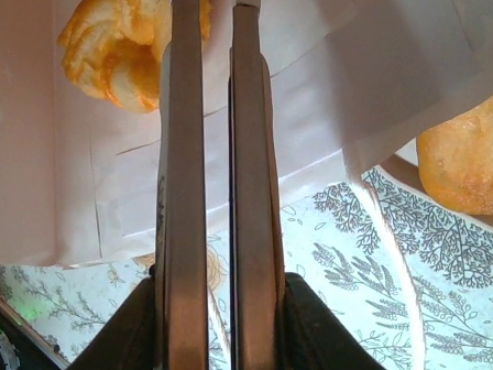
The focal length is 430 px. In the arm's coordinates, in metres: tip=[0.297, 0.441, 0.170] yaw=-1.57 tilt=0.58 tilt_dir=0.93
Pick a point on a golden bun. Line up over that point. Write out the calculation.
Golden bun: at (488, 162)
Where the gripper would land: (351, 175)
Gap right in the picture ≈ 0.059 m
Gap up in the picture ≈ 0.018 m
Picture right, in the arm's axes = (cos(yaw), sin(yaw)) = (cos(-1.57), sin(-1.57)) = (0.001, -1.000)
Picture up, in the arm's axes = (-sin(yaw), cos(yaw)) = (1.000, 0.001)
Move = gap right × picture right + gap up × picture up = 0.059 × (0.001, -1.000) + 0.018 × (1.000, 0.001) = (0.018, -0.059) m
Goal = tip + move = (0.297, 0.441) + (0.018, -0.059) = (0.315, 0.382) m
Distance to move = √(0.018² + (-0.059)²) = 0.062 m
Lined up before the move (within 0.02 m)? 0.062 ≥ 0.02, so no
